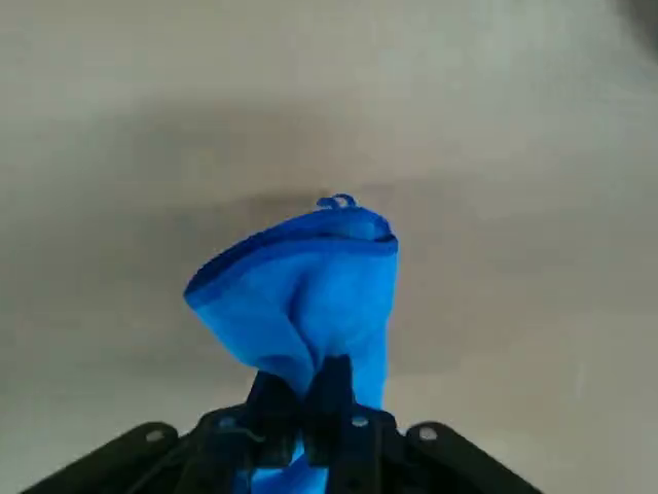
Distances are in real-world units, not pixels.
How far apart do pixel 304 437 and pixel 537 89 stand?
0.762 ft

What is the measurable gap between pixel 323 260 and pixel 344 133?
125 mm

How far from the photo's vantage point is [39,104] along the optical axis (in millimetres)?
233

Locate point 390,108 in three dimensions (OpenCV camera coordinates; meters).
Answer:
(0.035, -0.085, 0.237)

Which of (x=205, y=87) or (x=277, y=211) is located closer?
(x=205, y=87)

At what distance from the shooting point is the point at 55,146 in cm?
24.3

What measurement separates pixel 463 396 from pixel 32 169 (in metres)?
0.35

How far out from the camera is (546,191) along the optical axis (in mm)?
257

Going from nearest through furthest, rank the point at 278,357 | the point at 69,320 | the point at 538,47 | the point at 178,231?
the point at 278,357 → the point at 538,47 → the point at 178,231 → the point at 69,320

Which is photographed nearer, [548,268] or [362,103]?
[362,103]

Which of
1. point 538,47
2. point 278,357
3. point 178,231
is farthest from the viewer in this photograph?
point 178,231

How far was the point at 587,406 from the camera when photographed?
32.7cm

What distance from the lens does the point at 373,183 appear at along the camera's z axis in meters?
0.25

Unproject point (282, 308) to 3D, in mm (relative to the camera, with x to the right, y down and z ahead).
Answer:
(-18, 20, 140)

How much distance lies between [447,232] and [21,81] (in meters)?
0.27

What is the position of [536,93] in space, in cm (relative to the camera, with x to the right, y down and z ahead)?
(12.1, -9.4, 23.5)

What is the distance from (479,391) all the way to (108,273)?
29.5cm

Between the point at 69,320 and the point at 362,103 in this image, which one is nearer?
the point at 362,103

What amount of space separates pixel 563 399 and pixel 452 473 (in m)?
0.30

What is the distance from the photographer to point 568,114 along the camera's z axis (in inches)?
9.43

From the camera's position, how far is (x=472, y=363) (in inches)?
12.16

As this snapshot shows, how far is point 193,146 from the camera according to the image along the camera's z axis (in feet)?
0.80

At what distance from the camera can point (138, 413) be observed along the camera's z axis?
1.065 ft
